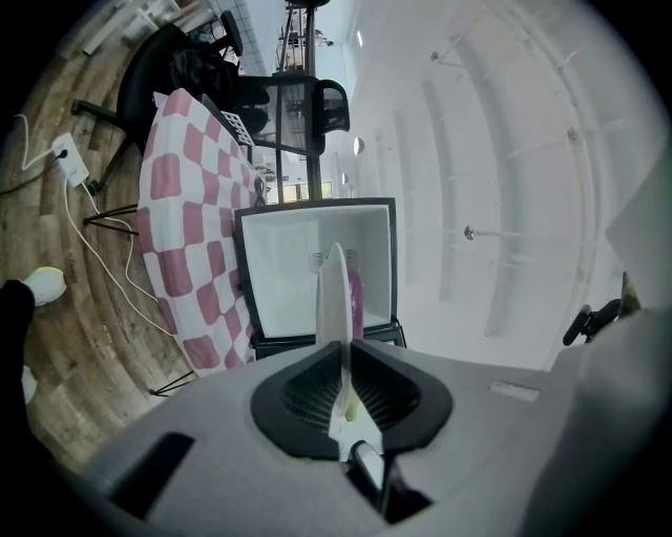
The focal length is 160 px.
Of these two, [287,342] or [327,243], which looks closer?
[287,342]

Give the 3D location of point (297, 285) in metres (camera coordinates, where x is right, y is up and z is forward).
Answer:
(-0.176, -0.082, 0.672)

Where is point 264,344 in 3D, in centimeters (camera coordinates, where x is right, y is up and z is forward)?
(-23.7, -24.9, 45.1)

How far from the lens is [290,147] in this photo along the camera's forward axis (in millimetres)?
647

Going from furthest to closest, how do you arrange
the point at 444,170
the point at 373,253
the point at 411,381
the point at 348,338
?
the point at 444,170 → the point at 373,253 → the point at 348,338 → the point at 411,381

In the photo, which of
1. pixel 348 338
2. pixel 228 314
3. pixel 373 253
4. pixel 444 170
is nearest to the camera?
pixel 348 338

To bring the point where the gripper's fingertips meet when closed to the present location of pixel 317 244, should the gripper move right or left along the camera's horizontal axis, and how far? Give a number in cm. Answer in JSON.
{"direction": "left", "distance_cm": 9.3}

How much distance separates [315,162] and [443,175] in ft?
11.545

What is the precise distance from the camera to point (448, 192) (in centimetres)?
282.8

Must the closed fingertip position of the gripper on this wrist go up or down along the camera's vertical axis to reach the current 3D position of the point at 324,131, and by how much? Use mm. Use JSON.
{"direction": "up", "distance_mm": 720}

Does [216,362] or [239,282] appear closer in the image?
[216,362]

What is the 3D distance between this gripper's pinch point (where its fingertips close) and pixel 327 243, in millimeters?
567

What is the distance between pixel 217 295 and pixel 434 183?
170.25 inches

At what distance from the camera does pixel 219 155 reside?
0.332 m

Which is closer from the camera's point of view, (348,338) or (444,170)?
(348,338)

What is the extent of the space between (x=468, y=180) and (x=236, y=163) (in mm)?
3627

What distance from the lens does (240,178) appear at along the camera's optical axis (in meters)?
0.475

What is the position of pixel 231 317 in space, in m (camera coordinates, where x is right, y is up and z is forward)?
(-0.288, -0.136, 0.371)

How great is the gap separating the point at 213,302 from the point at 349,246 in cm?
51.9

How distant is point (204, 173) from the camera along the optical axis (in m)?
0.278

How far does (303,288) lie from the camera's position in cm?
67.9

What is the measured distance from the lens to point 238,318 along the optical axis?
1.330 ft

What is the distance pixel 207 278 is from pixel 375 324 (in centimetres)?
48.4

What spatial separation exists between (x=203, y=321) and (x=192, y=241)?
0.550 feet

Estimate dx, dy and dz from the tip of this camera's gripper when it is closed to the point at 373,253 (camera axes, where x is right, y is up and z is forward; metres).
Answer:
(0.123, 0.105, 0.473)

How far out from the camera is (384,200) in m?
0.450

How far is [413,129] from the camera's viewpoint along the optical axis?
3261 millimetres
